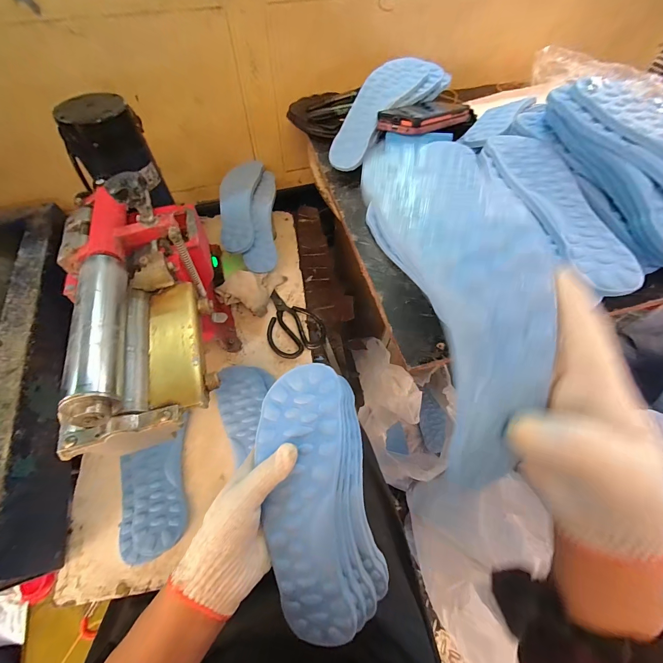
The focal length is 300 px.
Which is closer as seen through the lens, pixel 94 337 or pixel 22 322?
pixel 94 337

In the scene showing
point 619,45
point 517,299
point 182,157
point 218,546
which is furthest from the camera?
point 619,45

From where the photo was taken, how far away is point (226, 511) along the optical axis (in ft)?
0.79

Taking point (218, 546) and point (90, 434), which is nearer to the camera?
point (218, 546)

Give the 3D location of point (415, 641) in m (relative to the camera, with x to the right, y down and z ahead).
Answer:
(0.098, 0.361, 0.354)

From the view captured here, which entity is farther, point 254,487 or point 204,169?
point 204,169

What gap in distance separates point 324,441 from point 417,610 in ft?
0.94

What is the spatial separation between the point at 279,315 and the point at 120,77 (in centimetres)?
44.8

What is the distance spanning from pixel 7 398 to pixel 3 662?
839 millimetres

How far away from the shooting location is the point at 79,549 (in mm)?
391

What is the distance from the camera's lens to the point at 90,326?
0.27 m

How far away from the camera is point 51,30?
17.01 inches

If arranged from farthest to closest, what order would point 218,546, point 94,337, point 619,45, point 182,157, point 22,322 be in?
1. point 619,45
2. point 182,157
3. point 22,322
4. point 94,337
5. point 218,546

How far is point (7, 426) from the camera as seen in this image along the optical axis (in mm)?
358

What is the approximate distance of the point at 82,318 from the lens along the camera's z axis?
10.52 inches

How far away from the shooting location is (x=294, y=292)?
0.61 meters

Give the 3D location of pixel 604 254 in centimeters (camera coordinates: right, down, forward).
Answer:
(26.1, -7.3, 29.1)

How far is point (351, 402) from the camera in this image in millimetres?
329

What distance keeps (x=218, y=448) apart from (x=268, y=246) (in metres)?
0.36

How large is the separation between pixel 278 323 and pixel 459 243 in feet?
1.41

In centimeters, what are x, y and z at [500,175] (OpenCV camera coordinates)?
(20.2, -18.6, 36.4)

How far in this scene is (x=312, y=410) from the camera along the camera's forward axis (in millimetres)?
291

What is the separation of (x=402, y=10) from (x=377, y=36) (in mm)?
53
